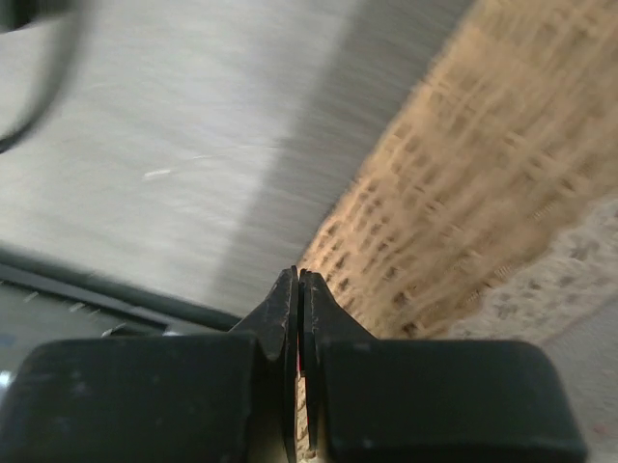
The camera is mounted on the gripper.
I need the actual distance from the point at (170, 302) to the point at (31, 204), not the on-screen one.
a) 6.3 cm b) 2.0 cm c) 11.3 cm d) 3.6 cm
c
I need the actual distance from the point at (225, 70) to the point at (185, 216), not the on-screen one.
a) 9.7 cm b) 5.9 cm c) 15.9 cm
a
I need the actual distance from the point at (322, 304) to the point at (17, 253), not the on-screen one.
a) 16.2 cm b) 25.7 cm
b
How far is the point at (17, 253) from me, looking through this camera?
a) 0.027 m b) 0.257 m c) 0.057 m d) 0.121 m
b
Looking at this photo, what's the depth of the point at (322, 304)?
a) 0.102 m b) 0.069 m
a
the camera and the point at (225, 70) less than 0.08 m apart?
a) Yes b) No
b
